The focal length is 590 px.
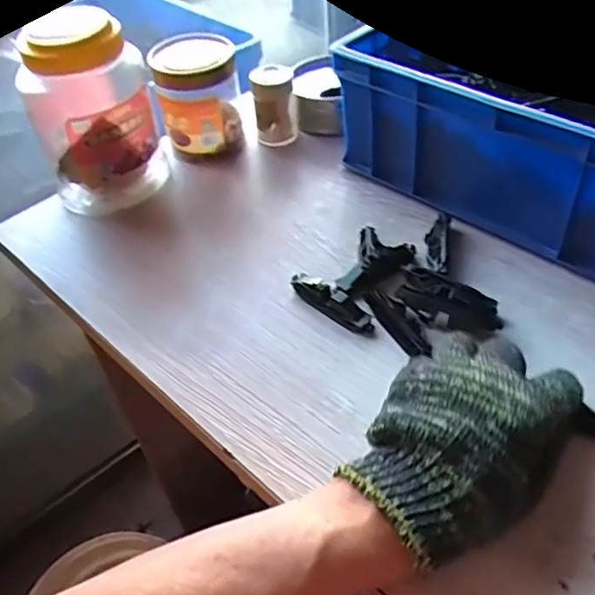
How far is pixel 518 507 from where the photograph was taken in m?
0.336

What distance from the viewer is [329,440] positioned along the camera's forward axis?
40.4cm

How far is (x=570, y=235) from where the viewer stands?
0.467 meters

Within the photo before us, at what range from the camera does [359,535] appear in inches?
12.09

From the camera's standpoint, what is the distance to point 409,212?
0.560 metres

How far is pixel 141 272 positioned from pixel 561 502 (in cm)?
42.4

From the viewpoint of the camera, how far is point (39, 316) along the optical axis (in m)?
1.208

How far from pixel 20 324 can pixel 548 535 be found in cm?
108.6

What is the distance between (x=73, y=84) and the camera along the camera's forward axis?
541 millimetres

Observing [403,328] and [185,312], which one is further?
[185,312]

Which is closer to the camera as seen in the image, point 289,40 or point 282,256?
point 282,256

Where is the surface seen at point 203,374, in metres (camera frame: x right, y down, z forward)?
(-0.070, 0.058, 0.448)

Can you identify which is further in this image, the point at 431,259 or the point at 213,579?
the point at 431,259

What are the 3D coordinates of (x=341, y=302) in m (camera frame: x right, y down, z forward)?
(0.034, 0.004, 0.465)

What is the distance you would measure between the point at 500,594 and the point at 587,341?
0.195 m

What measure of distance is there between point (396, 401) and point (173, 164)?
40.6cm

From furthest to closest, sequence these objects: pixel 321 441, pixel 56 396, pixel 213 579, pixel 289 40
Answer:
pixel 289 40
pixel 56 396
pixel 321 441
pixel 213 579

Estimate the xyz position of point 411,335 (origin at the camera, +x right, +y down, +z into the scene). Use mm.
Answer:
(85, 28, 440)

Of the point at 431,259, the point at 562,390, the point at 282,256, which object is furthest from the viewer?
the point at 282,256

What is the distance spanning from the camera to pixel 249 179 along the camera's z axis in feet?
2.158

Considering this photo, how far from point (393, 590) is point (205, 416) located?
170mm

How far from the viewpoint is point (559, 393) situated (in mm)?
347

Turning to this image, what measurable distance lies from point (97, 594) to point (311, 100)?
0.529 metres
